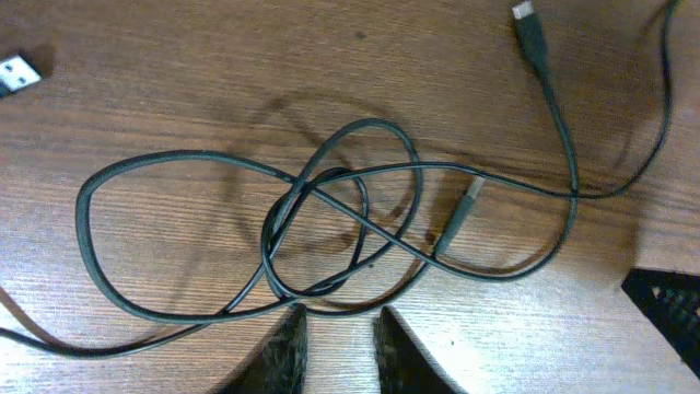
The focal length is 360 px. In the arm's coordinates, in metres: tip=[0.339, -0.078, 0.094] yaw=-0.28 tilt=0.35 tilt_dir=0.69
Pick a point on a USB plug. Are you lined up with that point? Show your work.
USB plug: pixel (20, 76)
Where the gripper would land: (310, 228)
Offset right in the image: about -0.124 m
Offset up in the image: about 0.075 m
Image right, in the arm's axes = (cos(yaw), sin(yaw)) = (cos(-0.28), sin(-0.28)) = (0.961, -0.276)
Image up, in the arm's axes = (-sin(yaw), cos(yaw)) = (0.276, 0.961)
Move = offset right * image right + offset up * image up = -0.124 * (0.961, -0.276) + 0.075 * (0.276, 0.961) = (-0.098, 0.106) m
Goal = tip + move = (0.339, -0.078) + (-0.098, 0.106) = (0.241, 0.028) m
Length of the move = sqrt((-0.098)^2 + 0.106^2) = 0.144 m
Lined up (within 0.02 m)? 0.144 >= 0.02, so no
